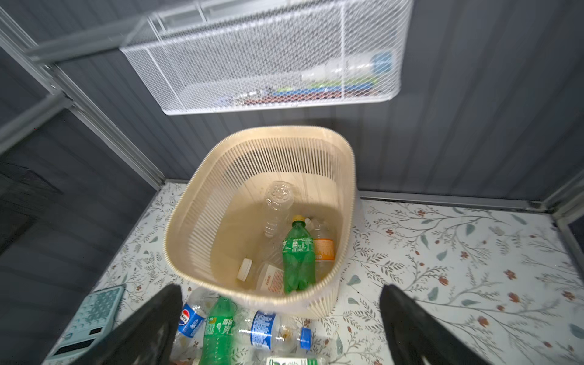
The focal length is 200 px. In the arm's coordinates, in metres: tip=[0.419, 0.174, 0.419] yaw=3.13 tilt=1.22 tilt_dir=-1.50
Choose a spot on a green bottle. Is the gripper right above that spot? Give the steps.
Green bottle: at (299, 244)
Going straight down, the gripper lands at: (329, 356)
Offset right in the image ≈ -0.027 m
Offset up in the image ≈ 0.157 m
Image right, in the arm's axes = (cos(yaw), sin(yaw)) = (cos(3.13), sin(3.13)) = (-1.000, 0.012)
Image up, in the arm's axes = (-sin(yaw), cos(yaw)) = (-0.012, -1.000)
Move = offset right · image right + offset up · image up = -0.027 · (-1.000, 0.012) + 0.157 · (-0.012, -1.000) = (0.025, -0.157) m
Goal = tip + move = (0.419, 0.174) + (0.025, -0.157) = (0.444, 0.017) m
Length of the move = √(0.025² + (-0.157)²) = 0.159 m
Lined up (within 0.02 m)? 0.159 ≥ 0.02, so no
